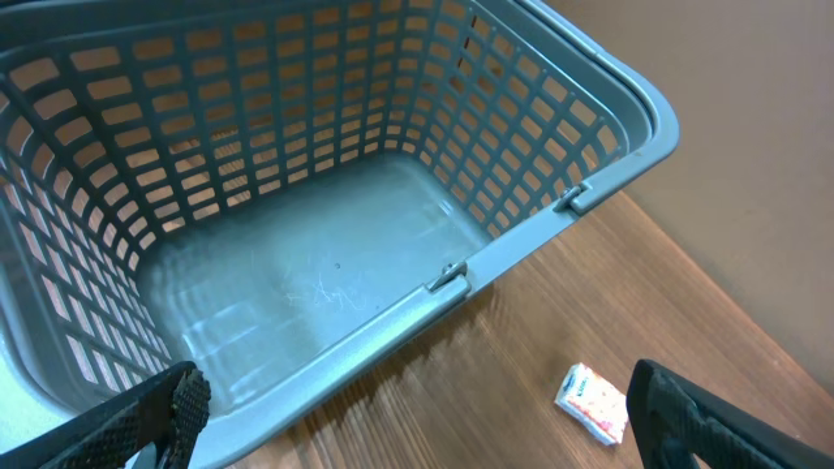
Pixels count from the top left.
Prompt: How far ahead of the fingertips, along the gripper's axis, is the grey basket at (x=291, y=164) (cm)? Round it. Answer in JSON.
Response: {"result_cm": 39}

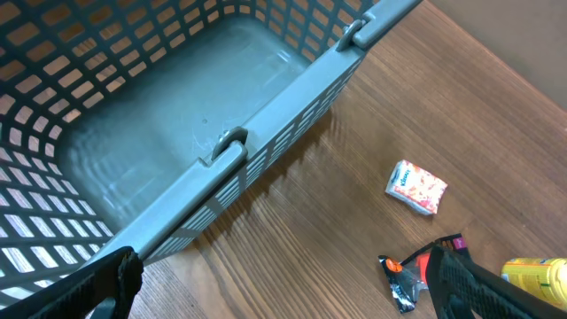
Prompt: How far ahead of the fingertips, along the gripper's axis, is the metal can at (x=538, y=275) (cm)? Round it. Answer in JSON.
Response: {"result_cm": 18}

